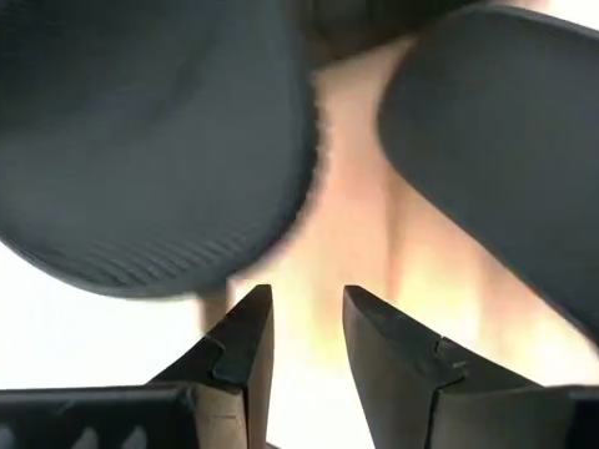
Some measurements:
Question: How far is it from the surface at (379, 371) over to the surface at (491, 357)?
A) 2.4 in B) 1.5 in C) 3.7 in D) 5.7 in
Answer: D) 5.7 in

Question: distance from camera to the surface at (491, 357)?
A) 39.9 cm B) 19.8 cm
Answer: B) 19.8 cm

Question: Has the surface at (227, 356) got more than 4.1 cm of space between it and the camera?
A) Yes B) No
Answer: A) Yes

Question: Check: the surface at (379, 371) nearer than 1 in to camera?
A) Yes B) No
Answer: B) No

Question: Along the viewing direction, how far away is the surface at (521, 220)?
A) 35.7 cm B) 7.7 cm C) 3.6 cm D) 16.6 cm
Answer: D) 16.6 cm

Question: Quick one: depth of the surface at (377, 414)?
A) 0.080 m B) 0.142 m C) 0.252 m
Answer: A) 0.080 m

